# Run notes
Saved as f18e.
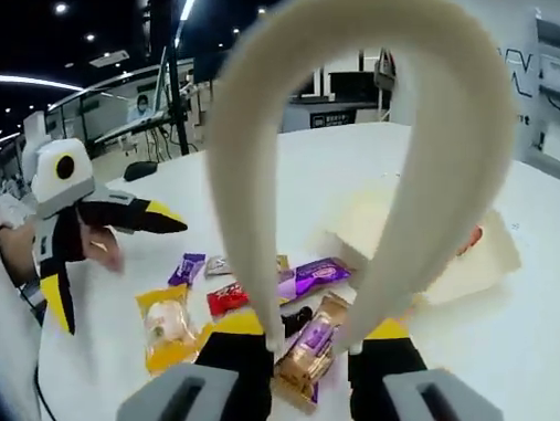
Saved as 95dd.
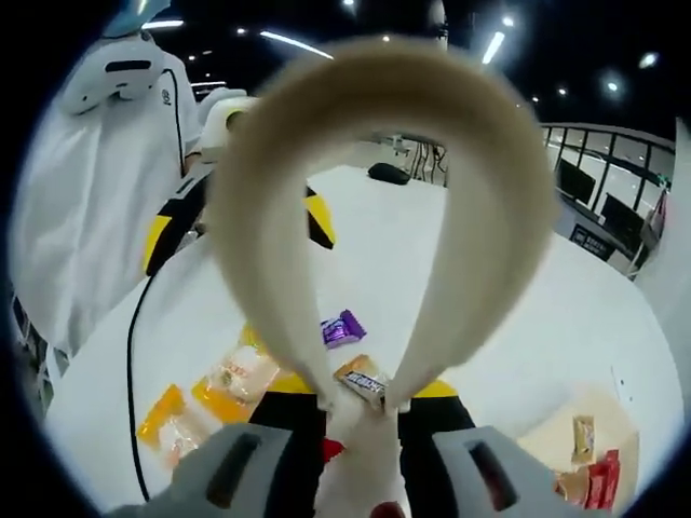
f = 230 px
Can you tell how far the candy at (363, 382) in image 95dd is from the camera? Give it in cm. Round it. 13
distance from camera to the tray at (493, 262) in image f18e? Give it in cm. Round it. 15
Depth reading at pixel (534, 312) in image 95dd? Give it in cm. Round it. 20
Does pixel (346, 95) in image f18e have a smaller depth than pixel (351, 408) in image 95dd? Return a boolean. False
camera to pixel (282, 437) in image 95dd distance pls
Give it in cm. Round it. 5
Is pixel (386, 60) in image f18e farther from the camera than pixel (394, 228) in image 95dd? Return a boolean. True
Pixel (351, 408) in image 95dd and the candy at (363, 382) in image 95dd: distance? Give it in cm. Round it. 2
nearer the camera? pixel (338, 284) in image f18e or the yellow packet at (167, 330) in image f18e yellow packet at (167, 330) in image f18e
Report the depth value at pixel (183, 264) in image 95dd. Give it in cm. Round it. 20
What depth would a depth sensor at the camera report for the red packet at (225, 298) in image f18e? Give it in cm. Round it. 17
